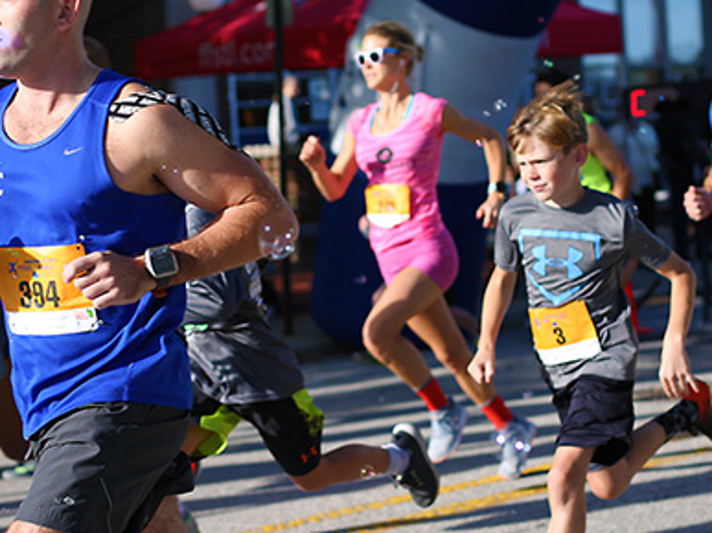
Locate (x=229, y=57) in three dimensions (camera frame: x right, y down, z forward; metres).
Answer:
(-1.22, -2.01, 14.64)

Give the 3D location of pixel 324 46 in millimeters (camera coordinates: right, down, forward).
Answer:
(-293, -2048, 14244)

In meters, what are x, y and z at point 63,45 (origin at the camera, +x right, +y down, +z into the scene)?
(-0.63, -0.48, 3.25)

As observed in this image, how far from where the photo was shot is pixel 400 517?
6187mm

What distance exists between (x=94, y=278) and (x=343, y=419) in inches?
232

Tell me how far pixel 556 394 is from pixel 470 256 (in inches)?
252

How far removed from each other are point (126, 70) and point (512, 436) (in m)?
15.8

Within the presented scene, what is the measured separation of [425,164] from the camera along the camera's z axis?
6997 mm

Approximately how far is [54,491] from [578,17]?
13.3 meters

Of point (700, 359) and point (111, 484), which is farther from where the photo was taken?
point (700, 359)

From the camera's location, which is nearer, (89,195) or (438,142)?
(89,195)

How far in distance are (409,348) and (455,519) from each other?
1123mm

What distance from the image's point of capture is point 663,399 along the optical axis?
28.0ft

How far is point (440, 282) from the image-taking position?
23.0ft

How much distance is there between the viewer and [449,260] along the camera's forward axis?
7042 millimetres

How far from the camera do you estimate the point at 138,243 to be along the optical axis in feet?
10.6

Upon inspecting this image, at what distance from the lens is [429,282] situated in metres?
6.96

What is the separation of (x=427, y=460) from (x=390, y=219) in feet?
5.20

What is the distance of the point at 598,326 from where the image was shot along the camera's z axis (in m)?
4.81

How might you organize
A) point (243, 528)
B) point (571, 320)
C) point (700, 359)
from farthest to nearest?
point (700, 359) → point (243, 528) → point (571, 320)

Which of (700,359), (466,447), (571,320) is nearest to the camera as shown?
(571,320)

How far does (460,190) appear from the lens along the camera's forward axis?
36.8 ft
